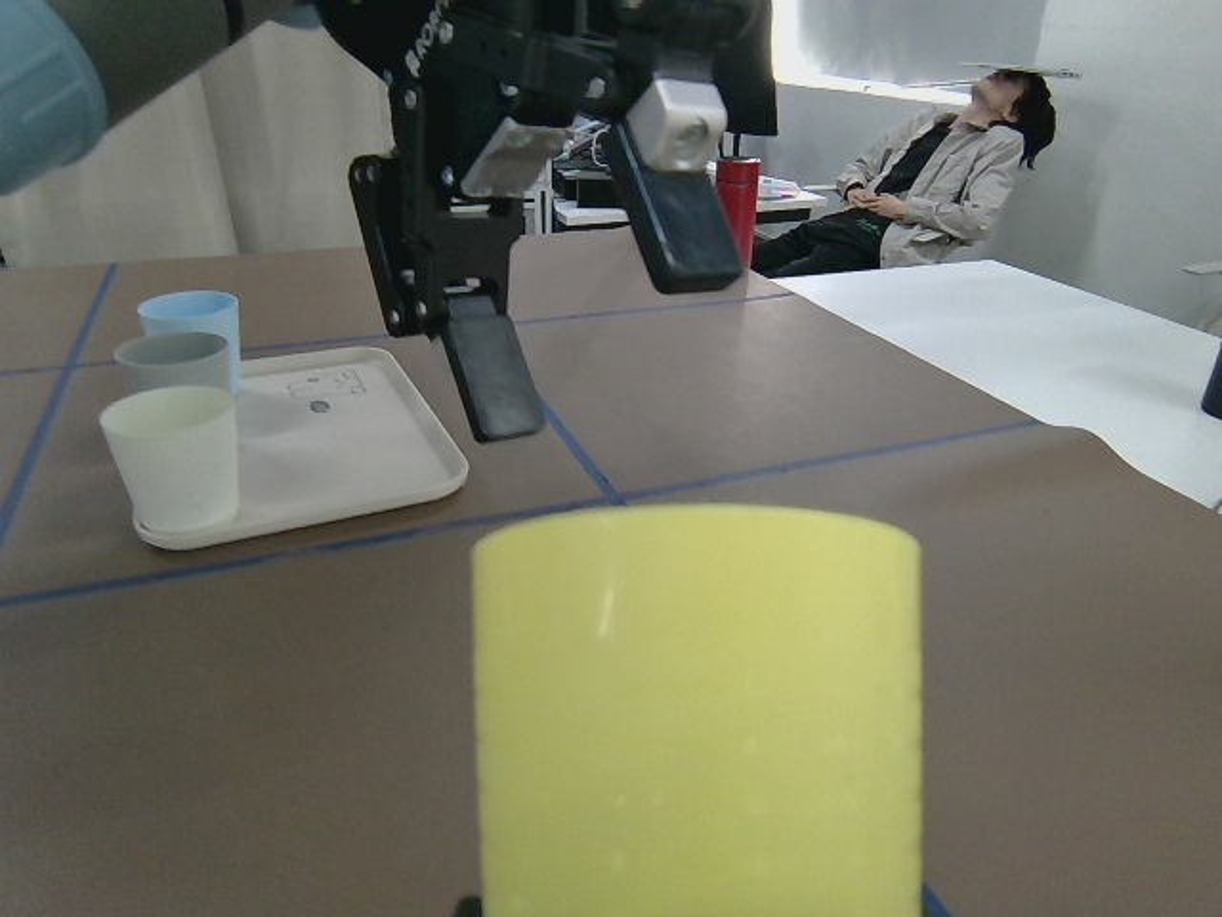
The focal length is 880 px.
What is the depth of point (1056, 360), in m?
1.204
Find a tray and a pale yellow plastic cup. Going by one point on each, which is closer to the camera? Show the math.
Tray: at (340, 440), depth ≈ 70.2 cm
Pale yellow plastic cup: at (697, 673), depth ≈ 9.4 cm
Depths: 9.4 < 70.2
Answer: pale yellow plastic cup
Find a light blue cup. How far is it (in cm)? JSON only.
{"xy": [188, 310], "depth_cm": 74.2}
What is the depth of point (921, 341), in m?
1.264
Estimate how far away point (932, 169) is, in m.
2.695
